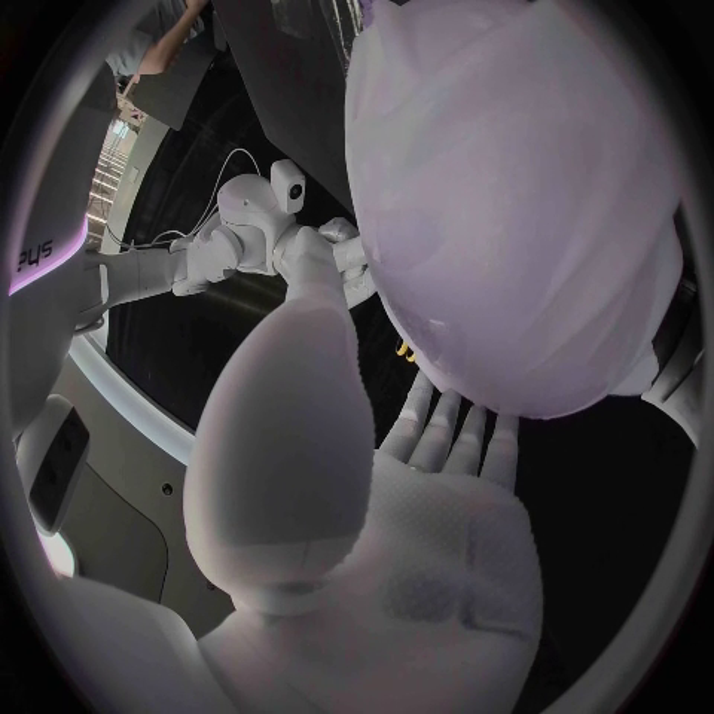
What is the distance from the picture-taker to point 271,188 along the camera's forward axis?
204 mm
